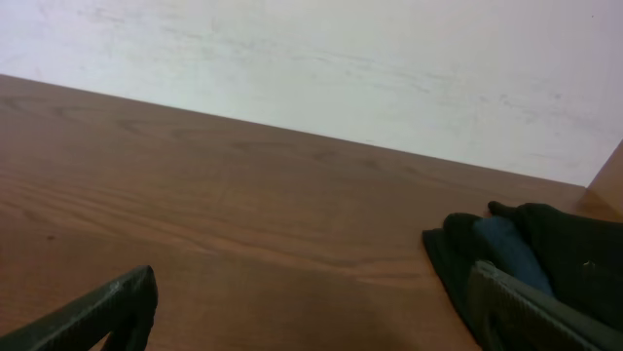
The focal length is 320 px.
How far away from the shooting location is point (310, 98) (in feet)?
1.878

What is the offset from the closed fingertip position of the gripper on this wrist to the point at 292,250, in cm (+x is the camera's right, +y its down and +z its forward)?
(-1.7, 4.7, 24.7)

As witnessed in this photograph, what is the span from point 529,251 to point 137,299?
0.418m

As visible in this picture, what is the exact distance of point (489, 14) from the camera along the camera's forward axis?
492mm

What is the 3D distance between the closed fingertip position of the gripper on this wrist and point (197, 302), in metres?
0.212

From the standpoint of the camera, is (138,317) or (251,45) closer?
(138,317)

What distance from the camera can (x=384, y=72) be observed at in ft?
1.779

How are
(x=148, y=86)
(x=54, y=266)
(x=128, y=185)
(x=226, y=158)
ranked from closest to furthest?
(x=54, y=266) < (x=128, y=185) < (x=226, y=158) < (x=148, y=86)

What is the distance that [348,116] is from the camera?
584mm

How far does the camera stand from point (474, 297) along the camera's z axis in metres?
0.088

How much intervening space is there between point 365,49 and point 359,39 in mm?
19

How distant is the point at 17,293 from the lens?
248mm

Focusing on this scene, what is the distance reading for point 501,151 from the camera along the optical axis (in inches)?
23.46

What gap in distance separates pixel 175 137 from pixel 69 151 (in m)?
0.140

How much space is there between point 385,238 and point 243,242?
0.171 meters

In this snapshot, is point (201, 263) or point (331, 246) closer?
point (201, 263)

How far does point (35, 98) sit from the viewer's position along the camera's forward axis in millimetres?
536

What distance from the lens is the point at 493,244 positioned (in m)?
0.370

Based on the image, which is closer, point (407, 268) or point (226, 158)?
point (407, 268)

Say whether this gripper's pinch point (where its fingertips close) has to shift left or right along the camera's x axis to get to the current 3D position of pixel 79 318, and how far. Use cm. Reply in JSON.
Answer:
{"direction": "left", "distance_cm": 4.8}

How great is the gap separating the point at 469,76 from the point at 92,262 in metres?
0.589

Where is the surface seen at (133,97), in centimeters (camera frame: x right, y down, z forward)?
(-33.4, -14.7, 59.9)

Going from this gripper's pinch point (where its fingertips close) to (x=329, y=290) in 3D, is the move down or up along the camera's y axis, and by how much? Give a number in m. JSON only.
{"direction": "down", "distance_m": 0.077}

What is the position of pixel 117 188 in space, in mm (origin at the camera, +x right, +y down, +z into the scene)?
(-229, 17, 376)

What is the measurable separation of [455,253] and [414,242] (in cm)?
4.7

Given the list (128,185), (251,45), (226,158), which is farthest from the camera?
(251,45)

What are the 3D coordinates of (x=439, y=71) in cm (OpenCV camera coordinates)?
(22.2, -17.4, 53.5)
